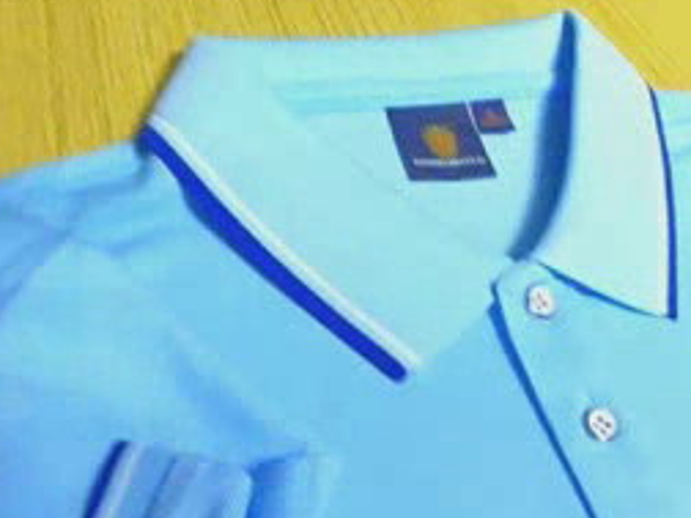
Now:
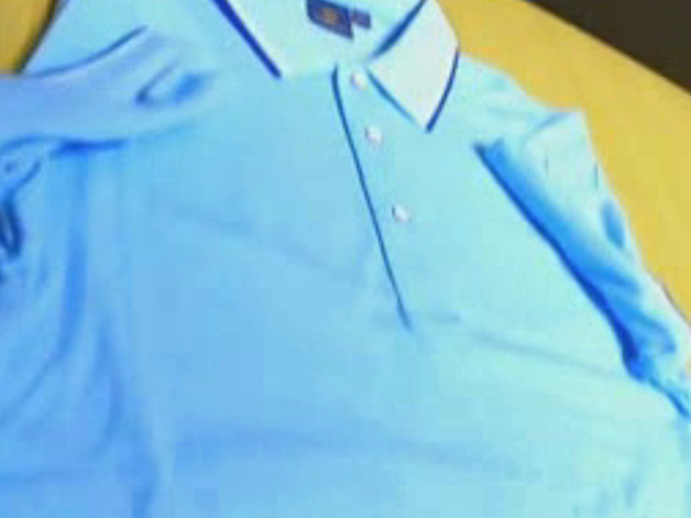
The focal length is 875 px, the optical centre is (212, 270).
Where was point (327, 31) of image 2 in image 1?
[449, 184]
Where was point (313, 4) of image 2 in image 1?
[406, 129]
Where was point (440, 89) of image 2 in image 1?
[660, 208]
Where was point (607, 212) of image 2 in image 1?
out of view
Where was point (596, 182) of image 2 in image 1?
out of view
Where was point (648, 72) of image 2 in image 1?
out of view
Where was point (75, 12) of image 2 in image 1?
out of view
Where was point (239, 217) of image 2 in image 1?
out of view
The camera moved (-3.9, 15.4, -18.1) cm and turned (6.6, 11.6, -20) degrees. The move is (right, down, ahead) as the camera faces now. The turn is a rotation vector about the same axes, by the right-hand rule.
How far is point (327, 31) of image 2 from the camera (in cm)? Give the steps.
Match in image 1: (449, 184)
Lens distortion: too large to triangulate
Depth ≈ 42.9 cm
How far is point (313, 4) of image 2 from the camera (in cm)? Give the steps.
Match in image 1: (406, 129)
Lens distortion: too large to triangulate
Depth ≈ 43.7 cm
